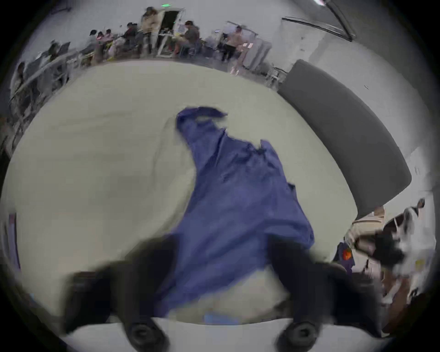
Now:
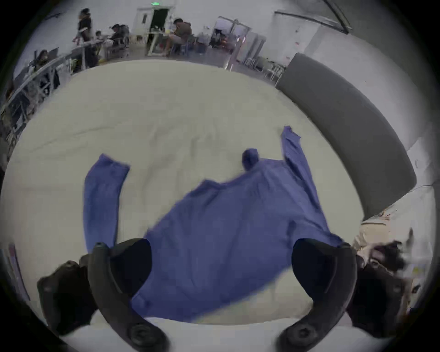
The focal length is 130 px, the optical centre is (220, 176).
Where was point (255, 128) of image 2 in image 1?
[251, 124]
